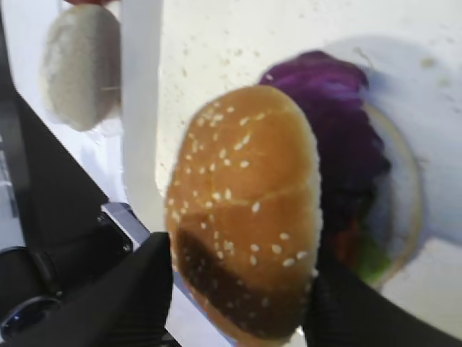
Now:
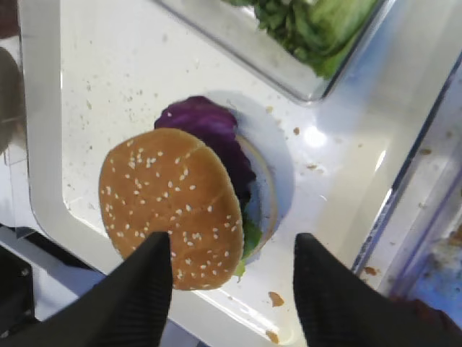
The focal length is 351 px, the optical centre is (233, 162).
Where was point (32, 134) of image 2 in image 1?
[128, 104]
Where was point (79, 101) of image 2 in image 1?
[176, 68]
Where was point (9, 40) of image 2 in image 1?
[113, 3]
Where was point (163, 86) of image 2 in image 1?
[267, 40]
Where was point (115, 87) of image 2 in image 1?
[212, 48]
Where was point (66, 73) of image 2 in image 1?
[165, 36]
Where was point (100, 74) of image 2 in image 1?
[198, 32]
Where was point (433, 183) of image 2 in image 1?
out of view
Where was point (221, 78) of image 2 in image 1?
[351, 19]
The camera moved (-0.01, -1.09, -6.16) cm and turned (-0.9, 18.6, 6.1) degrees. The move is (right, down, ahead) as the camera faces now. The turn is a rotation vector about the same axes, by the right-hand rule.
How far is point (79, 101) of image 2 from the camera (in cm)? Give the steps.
Same point in image 1: (176, 68)
Lens distortion: small
Without the rotation = (176, 68) rotated by (0.9, -18.6, -6.1) degrees = (35, 64)
Disparity in x = 35 - 79 = -44 px
Pixels from centre = 35 - 233 = -198 px
Depth = (focal length · move right - pixels from centre · move ahead) / disparity = (351 · (-0.01) - (-198) · (-6.16)) / (-44) = (-3.51 - 1219.68) / (-44) = -1223.19 / (-44) = 27.8 cm
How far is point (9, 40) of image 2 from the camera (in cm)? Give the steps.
Same point in image 1: (113, 3)
Lens distortion: small
Without the rotation = (113, 3) rotated by (0.9, -18.6, -6.1) degrees = (-60, -13)
Disparity in x = -60 - 9 = -69 px
Pixels from centre = -60 - 233 = -293 px
Depth = (focal length · move right - pixels from centre · move ahead) / disparity = (351 · (-0.01) - (-293) · (-6.16)) / (-69) = (-3.51 - 1804.88) / (-69) = -1808.39 / (-69) = 26.2 cm
